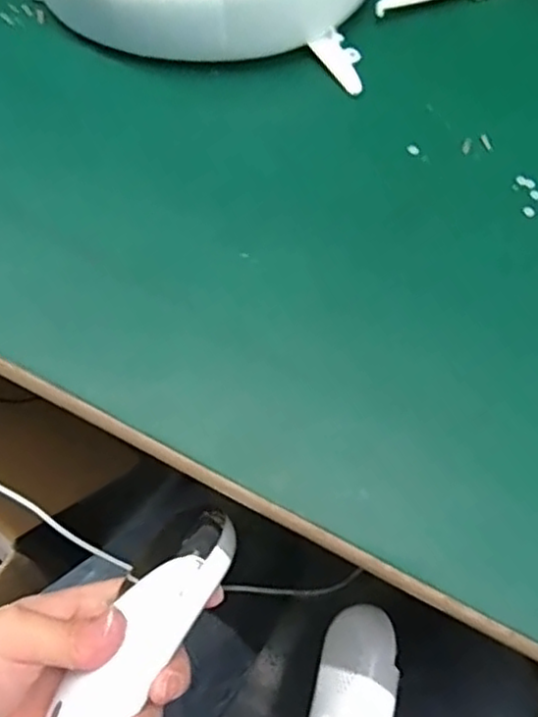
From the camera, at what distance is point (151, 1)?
316 mm

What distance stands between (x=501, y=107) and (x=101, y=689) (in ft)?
1.083

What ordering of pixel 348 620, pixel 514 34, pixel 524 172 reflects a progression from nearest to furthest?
pixel 524 172, pixel 514 34, pixel 348 620

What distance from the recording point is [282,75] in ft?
1.146

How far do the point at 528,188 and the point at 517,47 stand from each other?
0.283 feet

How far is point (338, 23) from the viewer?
0.354 m

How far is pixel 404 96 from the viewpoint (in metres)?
0.346

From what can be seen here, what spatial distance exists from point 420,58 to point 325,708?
0.358 metres

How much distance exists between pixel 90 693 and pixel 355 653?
16.4 centimetres

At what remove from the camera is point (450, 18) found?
14.48 inches

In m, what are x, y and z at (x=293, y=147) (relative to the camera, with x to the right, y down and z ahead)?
(0.012, -0.104, 0.350)

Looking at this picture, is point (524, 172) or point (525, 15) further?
point (525, 15)

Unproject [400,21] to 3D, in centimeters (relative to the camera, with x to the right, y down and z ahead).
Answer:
(6.6, -17.0, 36.3)

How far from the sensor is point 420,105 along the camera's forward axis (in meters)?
0.345

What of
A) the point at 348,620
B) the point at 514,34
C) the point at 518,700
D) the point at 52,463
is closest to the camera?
the point at 514,34

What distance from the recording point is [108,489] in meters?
0.724

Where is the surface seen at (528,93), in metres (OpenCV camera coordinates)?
(0.126, -0.128, 0.348)

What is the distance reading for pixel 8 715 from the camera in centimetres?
30.6

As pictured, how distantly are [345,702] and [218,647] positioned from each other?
0.095 m

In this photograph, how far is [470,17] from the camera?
1.214 ft

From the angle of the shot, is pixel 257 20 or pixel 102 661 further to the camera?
pixel 257 20

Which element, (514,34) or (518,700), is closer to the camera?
(514,34)

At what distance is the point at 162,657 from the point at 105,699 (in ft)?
0.098
